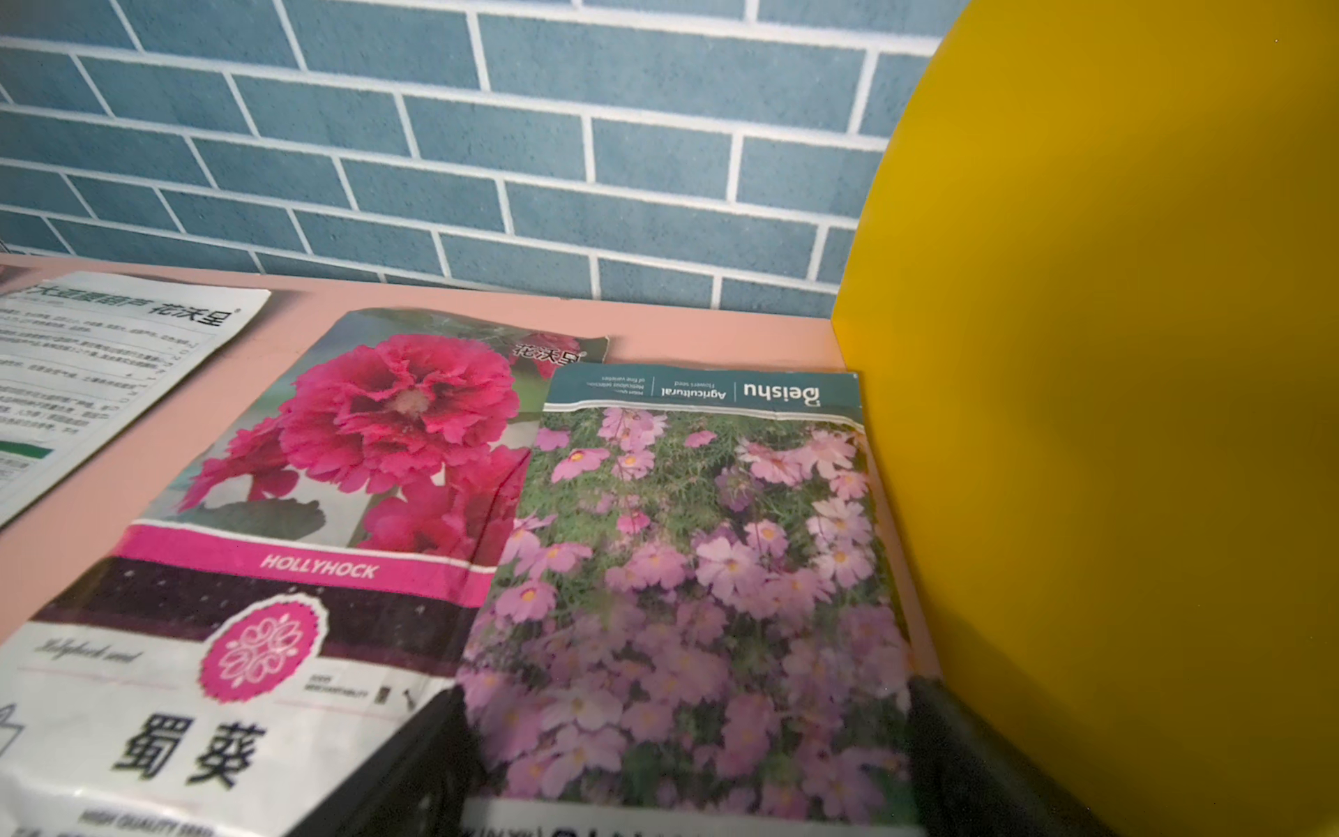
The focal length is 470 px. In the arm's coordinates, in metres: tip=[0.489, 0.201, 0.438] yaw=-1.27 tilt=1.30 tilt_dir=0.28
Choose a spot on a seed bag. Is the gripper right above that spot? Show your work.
Seed bag: pixel (694, 565)
Going straight down, the gripper lands at: (678, 708)
Offset right in the picture ~ 0.004 m
Offset up in the picture ~ 0.031 m
Picture right, in the arm's axes = (cos(yaw), sin(yaw)) = (cos(-1.27), sin(-1.27)) = (0.296, -0.955)
Picture up, in the arm's axes = (-sin(yaw), cos(yaw)) = (0.955, 0.296)
Move = offset right * picture right + offset up * picture up = 0.004 * (0.296, -0.955) + 0.031 * (0.955, 0.296) = (0.031, 0.005) m
Target = tip + move = (0.489, 0.201) + (0.031, 0.005) = (0.520, 0.206) m
Distance to move = sqrt(0.031**2 + 0.005**2) = 0.031 m
Lined up (within 0.02 m)? 0.031 >= 0.02, so no
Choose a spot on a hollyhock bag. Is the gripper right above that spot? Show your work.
Hollyhock bag: pixel (349, 463)
Going straight down, the gripper lands at: (678, 708)
Offset right in the picture ~ -0.103 m
Offset up in the picture ~ 0.066 m
Picture right, in the arm's axes = (cos(yaw), sin(yaw)) = (cos(-1.27), sin(-1.27)) = (0.296, -0.955)
Picture up, in the arm's axes = (-sin(yaw), cos(yaw)) = (0.955, 0.296)
Move = offset right * picture right + offset up * picture up = -0.103 * (0.296, -0.955) + 0.066 * (0.955, 0.296) = (0.033, 0.118) m
Target = tip + move = (0.489, 0.201) + (0.033, 0.118) = (0.522, 0.319) m
Distance to move = sqrt(0.033**2 + 0.118**2) = 0.123 m
Lined up (within 0.02 m)? 0.123 >= 0.02, so no
